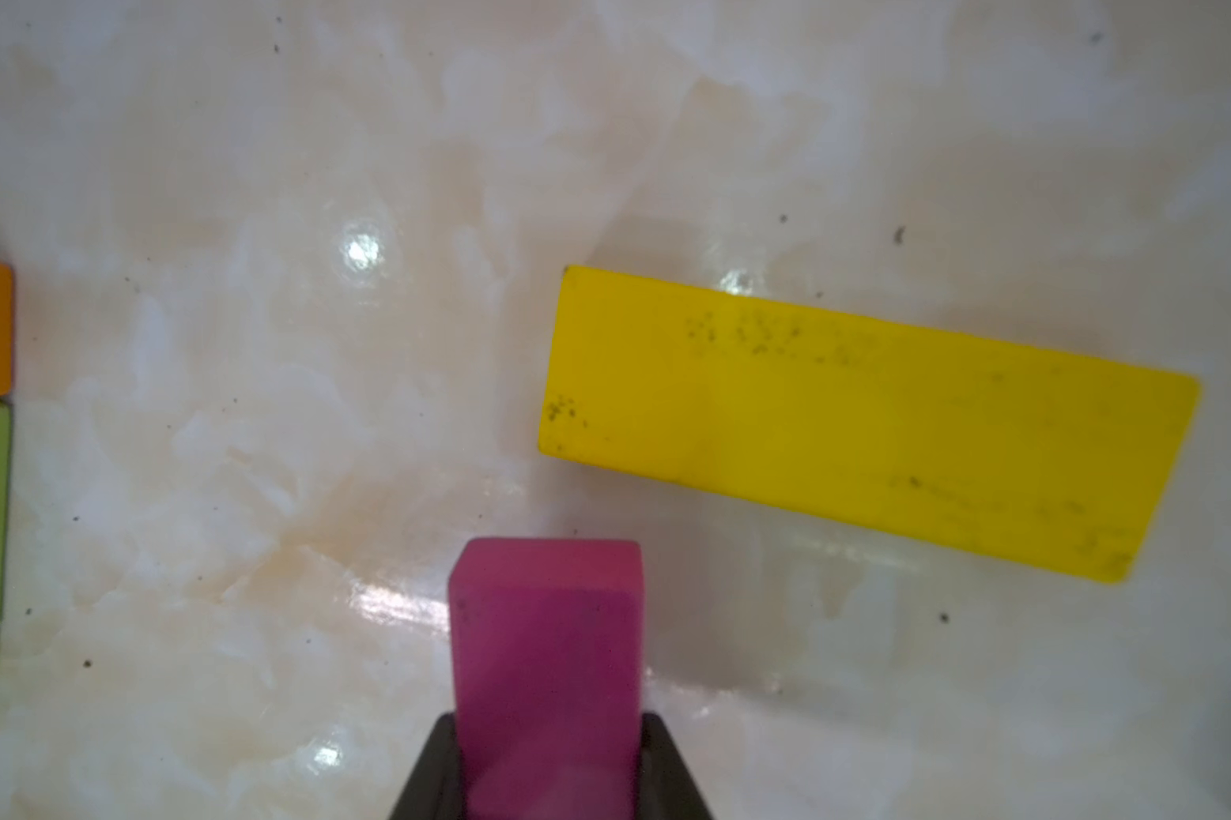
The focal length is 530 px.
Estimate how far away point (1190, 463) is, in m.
0.090
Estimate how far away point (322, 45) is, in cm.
10.3
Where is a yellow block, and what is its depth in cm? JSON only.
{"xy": [964, 441], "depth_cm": 8.1}
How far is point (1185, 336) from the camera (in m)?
0.087
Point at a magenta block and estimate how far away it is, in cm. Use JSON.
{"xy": [547, 599], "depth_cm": 7.8}
